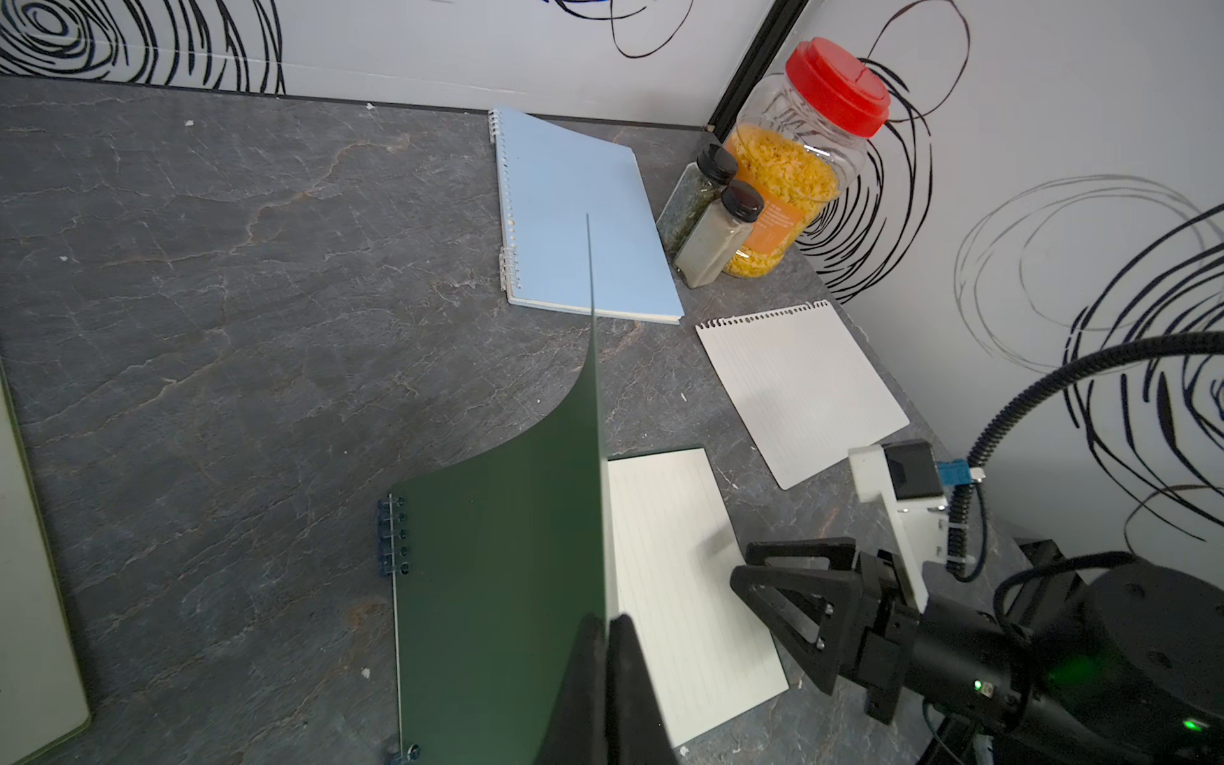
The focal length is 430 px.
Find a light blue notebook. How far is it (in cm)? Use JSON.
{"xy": [567, 173], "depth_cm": 49.9}
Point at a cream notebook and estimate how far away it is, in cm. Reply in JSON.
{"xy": [707, 646], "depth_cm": 31.0}
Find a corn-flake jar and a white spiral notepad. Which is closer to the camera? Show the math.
Corn-flake jar: at (809, 118), depth ≈ 40.6 cm
White spiral notepad: at (813, 402), depth ≈ 48.3 cm
Compare the depths: 40.6 < 48.3
Closer: corn-flake jar
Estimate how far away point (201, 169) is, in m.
0.33
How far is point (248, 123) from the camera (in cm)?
37.1
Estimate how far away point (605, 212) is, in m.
0.49
